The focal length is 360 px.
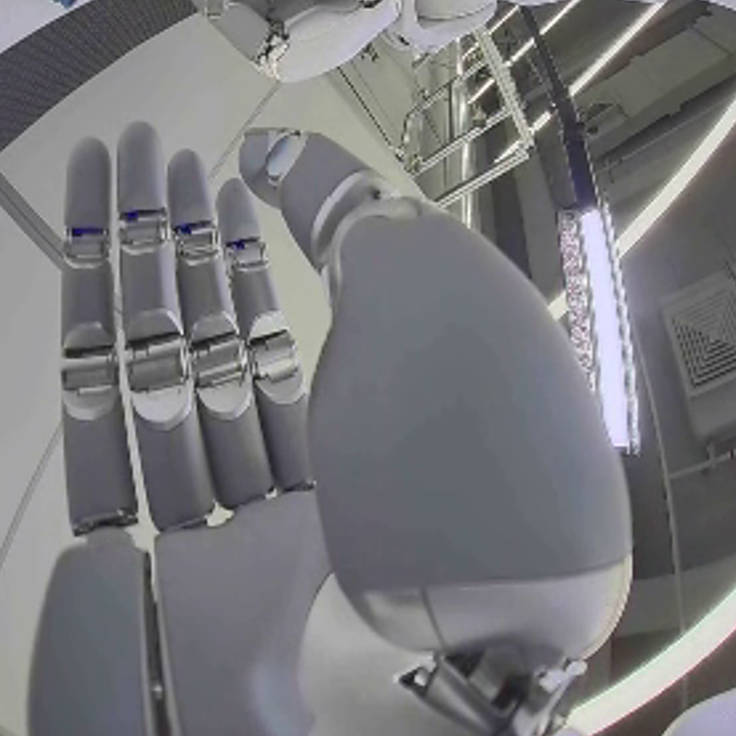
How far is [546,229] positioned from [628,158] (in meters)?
0.922

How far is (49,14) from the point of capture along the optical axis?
0.147 meters

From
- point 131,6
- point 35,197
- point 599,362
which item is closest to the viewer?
point 131,6

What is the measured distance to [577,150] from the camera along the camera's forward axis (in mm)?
572

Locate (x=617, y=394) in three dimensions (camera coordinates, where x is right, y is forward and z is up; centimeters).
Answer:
(40.6, 51.5, -5.2)

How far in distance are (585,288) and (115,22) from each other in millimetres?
762

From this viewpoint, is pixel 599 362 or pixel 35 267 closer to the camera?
pixel 599 362

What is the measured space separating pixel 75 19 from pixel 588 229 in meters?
0.772

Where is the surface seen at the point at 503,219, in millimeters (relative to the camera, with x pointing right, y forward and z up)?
(944, 2274, 783)

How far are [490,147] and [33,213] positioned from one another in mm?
2651

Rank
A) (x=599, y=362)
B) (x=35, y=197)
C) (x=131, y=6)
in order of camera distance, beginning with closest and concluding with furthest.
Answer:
(x=131, y=6)
(x=599, y=362)
(x=35, y=197)

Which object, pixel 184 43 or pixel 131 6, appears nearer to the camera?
pixel 131 6

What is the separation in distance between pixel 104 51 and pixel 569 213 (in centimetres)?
75.5

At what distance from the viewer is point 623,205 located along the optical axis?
6.368 ft

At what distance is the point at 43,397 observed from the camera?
85.8 cm

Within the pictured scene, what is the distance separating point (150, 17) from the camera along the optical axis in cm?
31.3

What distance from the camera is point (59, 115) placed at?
2.329ft

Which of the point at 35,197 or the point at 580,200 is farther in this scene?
the point at 35,197

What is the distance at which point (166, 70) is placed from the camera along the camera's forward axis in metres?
0.845

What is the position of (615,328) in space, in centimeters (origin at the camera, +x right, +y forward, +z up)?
(41.5, 52.6, 3.5)

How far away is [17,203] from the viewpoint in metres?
0.704

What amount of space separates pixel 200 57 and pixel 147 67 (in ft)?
0.592

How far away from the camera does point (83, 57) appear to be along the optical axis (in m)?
0.249
